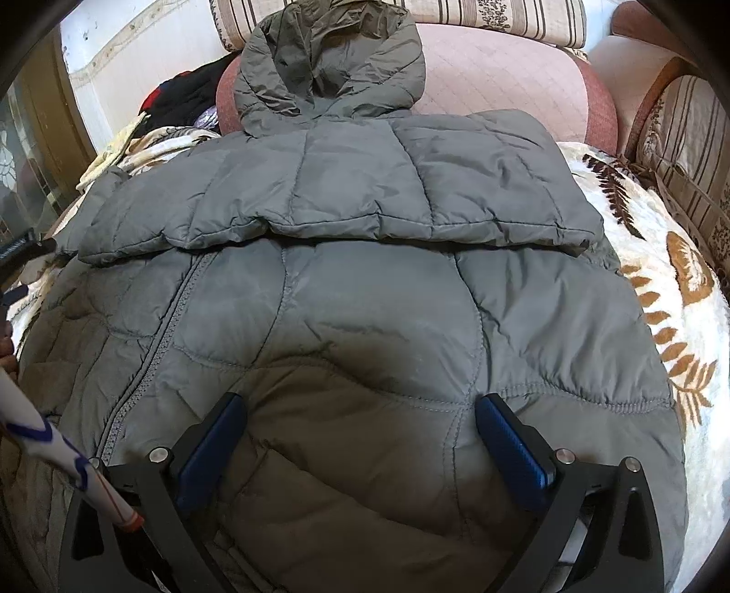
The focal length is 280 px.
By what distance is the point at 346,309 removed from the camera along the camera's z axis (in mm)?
116

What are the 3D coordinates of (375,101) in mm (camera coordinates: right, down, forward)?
(17, -253, 262)

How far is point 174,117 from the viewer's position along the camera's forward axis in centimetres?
43.6

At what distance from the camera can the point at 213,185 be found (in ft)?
0.510

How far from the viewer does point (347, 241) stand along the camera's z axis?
14.1 cm

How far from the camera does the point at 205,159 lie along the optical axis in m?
0.182

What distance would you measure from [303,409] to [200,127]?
67.3 cm

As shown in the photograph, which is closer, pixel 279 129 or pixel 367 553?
pixel 367 553

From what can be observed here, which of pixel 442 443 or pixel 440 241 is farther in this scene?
pixel 440 241

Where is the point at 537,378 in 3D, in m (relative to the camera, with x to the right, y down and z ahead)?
(0.065, 0.023, 0.086)

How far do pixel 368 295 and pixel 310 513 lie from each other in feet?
0.286

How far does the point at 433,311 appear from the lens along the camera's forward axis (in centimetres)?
11.1

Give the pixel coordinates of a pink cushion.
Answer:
(501, 77)

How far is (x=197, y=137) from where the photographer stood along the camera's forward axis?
0.418 m

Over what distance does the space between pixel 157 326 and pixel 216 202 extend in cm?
8.0

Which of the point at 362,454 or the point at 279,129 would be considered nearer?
the point at 362,454

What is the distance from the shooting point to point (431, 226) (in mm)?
128

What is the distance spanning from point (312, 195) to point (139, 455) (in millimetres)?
150
